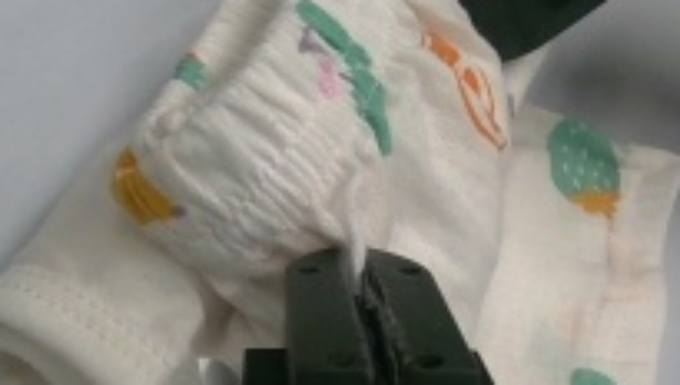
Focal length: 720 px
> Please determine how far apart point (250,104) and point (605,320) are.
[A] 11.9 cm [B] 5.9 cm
[A]
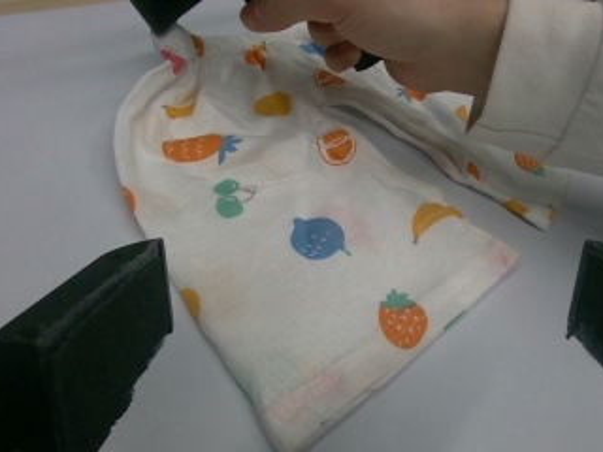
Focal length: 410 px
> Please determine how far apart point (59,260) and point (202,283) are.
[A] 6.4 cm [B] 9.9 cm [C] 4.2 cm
[A]
